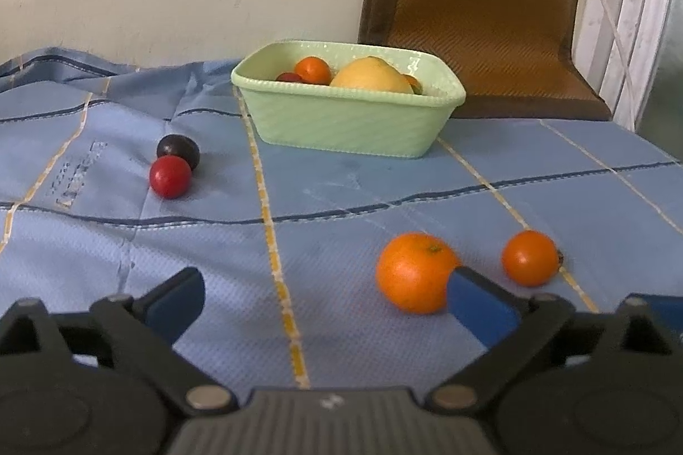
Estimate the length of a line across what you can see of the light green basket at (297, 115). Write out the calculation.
True size ≈ 14.9 cm
Edges: (237, 86), (454, 108)
Size in the image = sqrt((454 - 237)^2 + (108 - 86)^2) = 218 px
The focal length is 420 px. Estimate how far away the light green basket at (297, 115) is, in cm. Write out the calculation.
Depth = focal length * true size / size in the image = 420 * 14.9 / 218 = 28.7 cm
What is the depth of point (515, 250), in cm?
19.0
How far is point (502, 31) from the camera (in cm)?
51.9
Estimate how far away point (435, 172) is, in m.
0.289
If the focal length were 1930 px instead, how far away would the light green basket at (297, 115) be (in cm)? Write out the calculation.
Depth = focal length * true size / size in the image = 1930 * 14.9 / 218 = 131.9 cm
